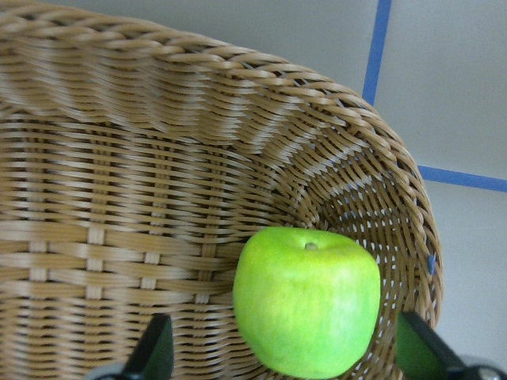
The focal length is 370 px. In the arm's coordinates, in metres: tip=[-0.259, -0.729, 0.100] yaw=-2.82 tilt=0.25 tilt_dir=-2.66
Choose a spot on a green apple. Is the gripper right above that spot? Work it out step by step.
Green apple: at (306, 288)
Where the gripper would land: (264, 298)
Gap right in the picture ~ 0.020 m
Gap up in the picture ~ 0.006 m
Picture right, in the arm's axes = (cos(yaw), sin(yaw)) = (cos(-2.82), sin(-2.82)) = (-0.949, -0.316)
Picture up, in the arm's axes = (-sin(yaw), cos(yaw)) = (0.316, -0.949)
Move = gap right * picture right + gap up * picture up = 0.020 * (-0.949, -0.316) + 0.006 * (0.316, -0.949) = (-0.017, -0.012) m
Target = tip + move = (-0.259, -0.729) + (-0.017, -0.012) = (-0.276, -0.741) m
Length of the move = sqrt((-0.017)**2 + (-0.012)**2) = 0.021 m
Lined up (within 0.02 m)? 0.021 >= 0.02, so no
